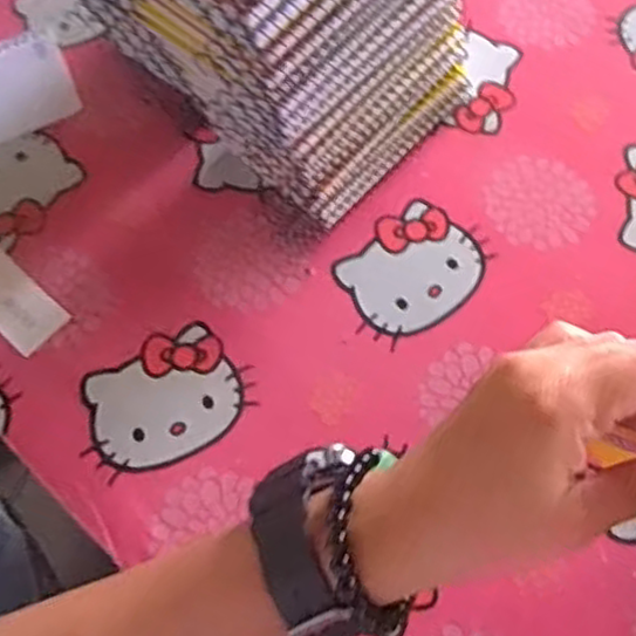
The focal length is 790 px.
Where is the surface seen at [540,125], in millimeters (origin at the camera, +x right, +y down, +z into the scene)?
(143, -124, 484)

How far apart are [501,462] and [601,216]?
0.840 feet

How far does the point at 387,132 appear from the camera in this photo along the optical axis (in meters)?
0.457

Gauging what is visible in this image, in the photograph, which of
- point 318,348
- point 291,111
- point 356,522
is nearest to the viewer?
point 356,522

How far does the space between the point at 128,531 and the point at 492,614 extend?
0.192 meters

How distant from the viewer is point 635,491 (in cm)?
25.4

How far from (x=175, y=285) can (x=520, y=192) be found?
21.3 cm

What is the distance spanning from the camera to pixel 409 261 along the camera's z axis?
1.530 feet

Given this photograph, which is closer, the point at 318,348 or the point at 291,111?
the point at 291,111

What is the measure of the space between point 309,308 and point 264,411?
0.208ft

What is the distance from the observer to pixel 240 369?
0.464 m

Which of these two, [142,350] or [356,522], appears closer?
[356,522]

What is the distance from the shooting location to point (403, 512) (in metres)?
0.273

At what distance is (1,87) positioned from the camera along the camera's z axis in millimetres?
569

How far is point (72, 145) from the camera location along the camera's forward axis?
0.545 meters

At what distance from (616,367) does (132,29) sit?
337 millimetres

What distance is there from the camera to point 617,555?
382mm

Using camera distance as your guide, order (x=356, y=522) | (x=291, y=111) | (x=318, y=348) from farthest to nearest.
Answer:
(x=318, y=348), (x=291, y=111), (x=356, y=522)

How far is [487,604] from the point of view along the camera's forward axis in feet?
1.276

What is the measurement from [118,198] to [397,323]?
0.197 m

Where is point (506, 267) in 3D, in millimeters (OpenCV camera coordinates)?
(112, -30, 453)

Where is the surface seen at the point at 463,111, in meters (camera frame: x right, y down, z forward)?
(0.094, -0.134, 0.497)
